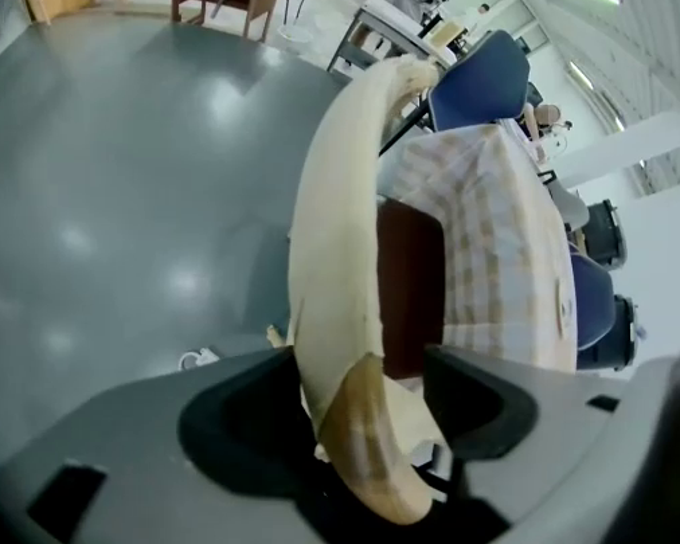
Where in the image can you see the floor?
(102, 175)

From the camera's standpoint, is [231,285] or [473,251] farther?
[231,285]

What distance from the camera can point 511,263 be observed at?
0.247 meters

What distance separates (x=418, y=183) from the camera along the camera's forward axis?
0.449 meters

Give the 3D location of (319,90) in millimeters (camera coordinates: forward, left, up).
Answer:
(850, 142, 973)

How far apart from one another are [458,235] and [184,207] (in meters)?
0.806

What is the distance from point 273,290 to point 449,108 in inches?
39.64

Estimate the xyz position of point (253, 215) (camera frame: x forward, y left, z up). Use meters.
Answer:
(0.676, 0.308, 0.192)

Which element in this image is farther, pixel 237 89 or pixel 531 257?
pixel 237 89

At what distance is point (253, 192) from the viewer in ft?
2.236

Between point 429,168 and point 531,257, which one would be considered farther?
point 429,168

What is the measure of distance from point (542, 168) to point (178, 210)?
243.2 centimetres

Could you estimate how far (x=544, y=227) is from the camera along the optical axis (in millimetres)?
287

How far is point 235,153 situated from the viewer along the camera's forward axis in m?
0.663

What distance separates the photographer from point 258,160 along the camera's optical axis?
0.699m

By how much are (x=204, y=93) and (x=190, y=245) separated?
0.690 metres

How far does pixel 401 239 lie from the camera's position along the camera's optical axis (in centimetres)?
41.1

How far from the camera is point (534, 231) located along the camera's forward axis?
232 mm
